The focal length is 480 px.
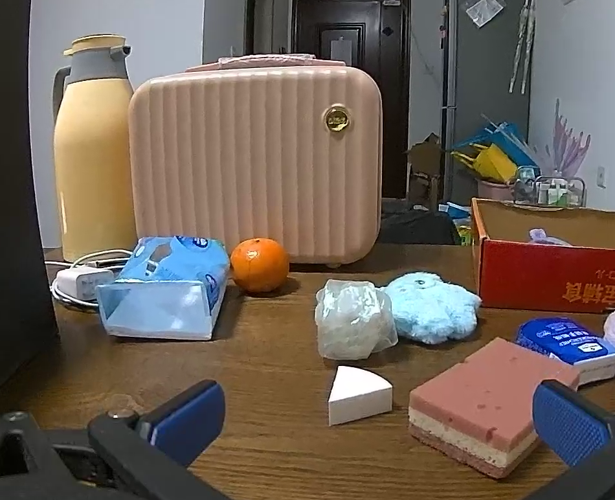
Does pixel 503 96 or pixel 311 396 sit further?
pixel 503 96

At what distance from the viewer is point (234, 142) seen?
1.766 ft

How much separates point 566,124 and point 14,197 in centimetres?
245.3

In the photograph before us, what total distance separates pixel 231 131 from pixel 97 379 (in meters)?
0.309

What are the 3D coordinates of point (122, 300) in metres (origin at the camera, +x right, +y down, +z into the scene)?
(-0.161, 0.042, 0.397)

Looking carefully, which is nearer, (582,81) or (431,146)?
(582,81)

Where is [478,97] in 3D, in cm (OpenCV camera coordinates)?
(106.2, -98.7, 285.1)

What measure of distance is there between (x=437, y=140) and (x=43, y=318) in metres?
4.225

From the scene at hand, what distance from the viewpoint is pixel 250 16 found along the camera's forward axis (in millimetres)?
3703

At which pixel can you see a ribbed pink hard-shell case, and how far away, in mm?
(257, 163), 542 mm

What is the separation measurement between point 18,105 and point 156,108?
0.681 ft

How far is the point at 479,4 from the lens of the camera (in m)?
2.669

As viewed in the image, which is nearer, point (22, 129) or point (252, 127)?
point (22, 129)

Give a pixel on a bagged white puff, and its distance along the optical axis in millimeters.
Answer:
[354, 318], 347 millimeters

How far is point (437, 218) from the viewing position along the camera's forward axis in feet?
4.247

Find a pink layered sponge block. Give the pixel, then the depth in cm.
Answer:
(487, 412), 24.1 cm

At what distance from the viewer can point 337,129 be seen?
519 mm

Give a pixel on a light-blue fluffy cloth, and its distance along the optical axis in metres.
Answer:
[432, 309], 0.386 metres

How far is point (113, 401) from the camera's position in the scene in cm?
32.1

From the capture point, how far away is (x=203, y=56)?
2.632 meters

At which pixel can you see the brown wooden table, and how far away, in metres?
[267,454], 0.267 metres

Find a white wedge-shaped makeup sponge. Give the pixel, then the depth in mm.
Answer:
(357, 396), 291 mm

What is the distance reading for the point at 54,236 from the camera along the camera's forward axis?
10.180 feet
